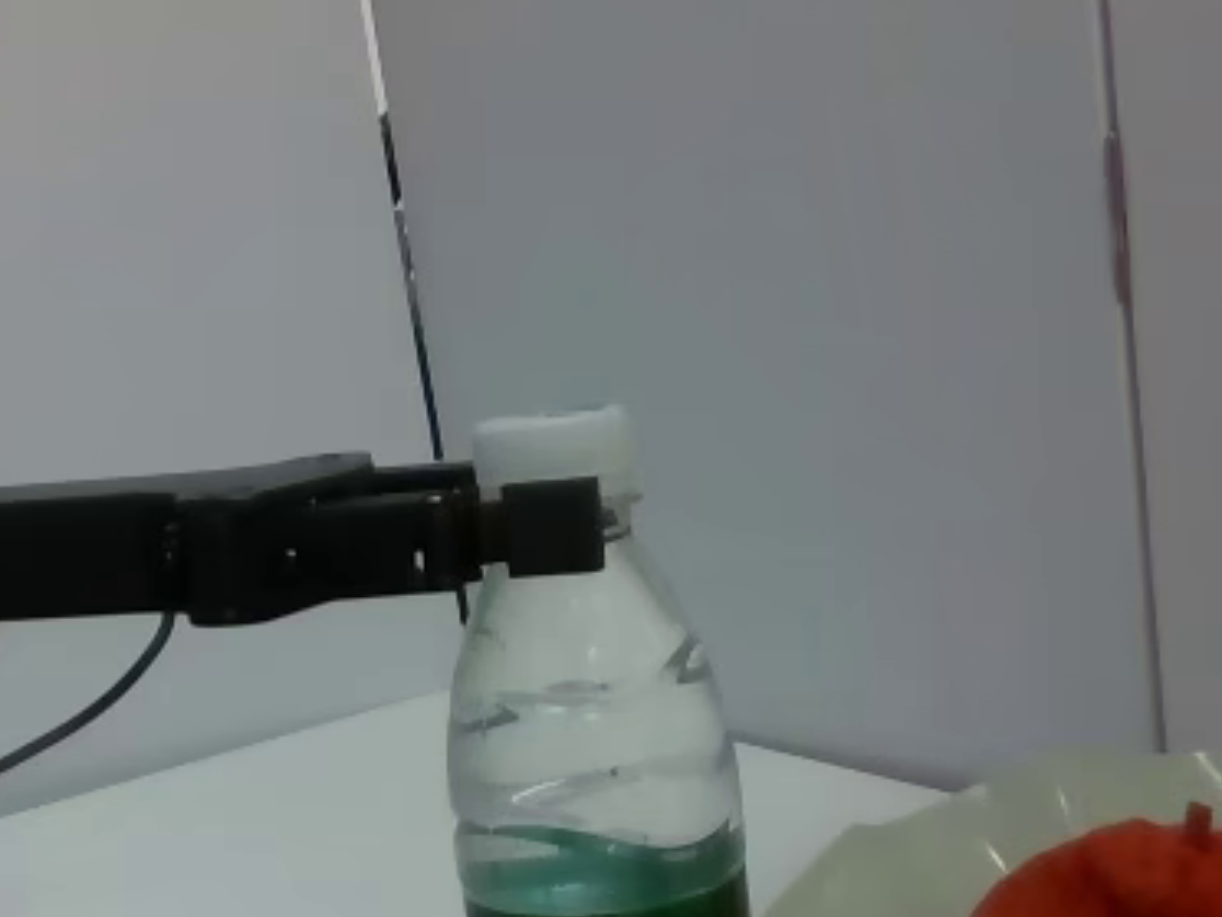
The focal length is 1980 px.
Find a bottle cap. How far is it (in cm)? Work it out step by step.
Pixel: (573, 445)
Endpoints: (474, 464), (631, 452)
Size in pixels = √((631 - 474)² + (464 - 452)²) = 157 px
Actual size ≈ 3.1 cm
Depth = focal length × actual size / size in pixels = 1980 × 3.1 / 157 = 39.1 cm
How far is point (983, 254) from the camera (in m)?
0.619
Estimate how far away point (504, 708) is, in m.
0.388
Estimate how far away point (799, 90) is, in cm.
66.9
